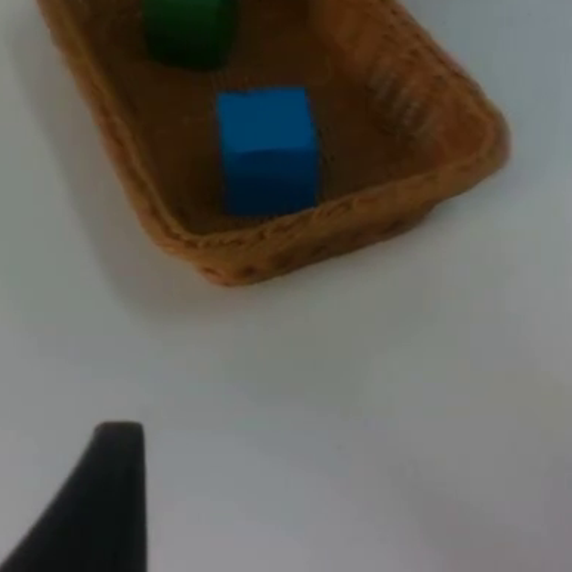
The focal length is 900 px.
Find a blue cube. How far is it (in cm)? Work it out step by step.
Location: (269, 142)
Edge pixels: (222, 155), (318, 147)
Size in the image = √((318 - 222)² + (155 - 147)²) = 96 px
Physical size ≈ 5.0 cm
Distance from the camera = focal length × physical size / size in the image = 900 × 5.0 / 96 = 46.9 cm
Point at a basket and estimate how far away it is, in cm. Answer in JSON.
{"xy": [410, 132], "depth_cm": 52.6}
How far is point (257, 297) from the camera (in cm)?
48.8
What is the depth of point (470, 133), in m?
0.477
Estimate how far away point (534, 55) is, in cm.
59.7
